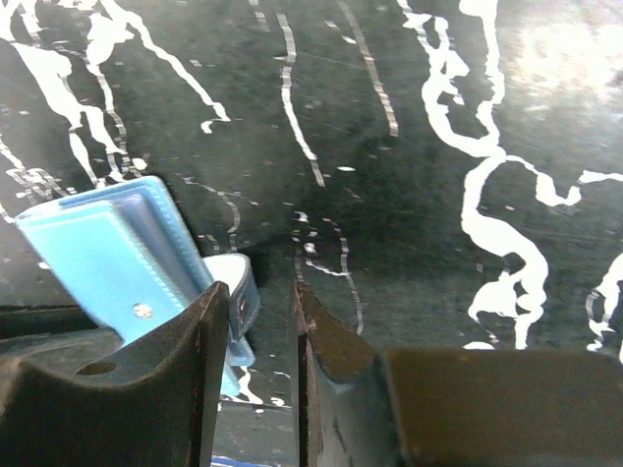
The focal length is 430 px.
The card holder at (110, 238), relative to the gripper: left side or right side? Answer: Left
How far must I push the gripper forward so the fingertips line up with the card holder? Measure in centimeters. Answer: 1.9 cm
